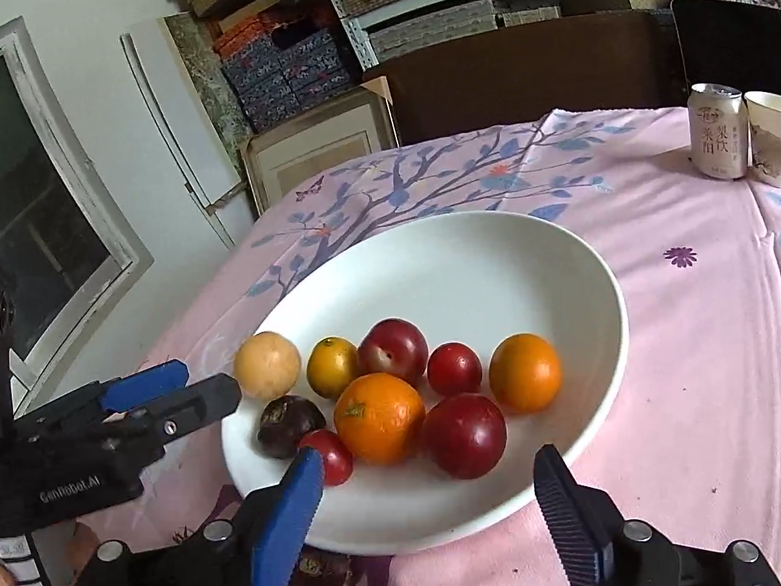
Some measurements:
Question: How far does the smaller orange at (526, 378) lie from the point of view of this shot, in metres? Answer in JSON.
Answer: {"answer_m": 0.178}

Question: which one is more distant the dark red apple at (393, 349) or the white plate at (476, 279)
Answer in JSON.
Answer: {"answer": "white plate"}

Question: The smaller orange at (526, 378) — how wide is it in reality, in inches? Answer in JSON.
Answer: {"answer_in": 1.4}

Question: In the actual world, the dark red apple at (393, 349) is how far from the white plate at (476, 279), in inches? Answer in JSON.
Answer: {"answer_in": 4.0}

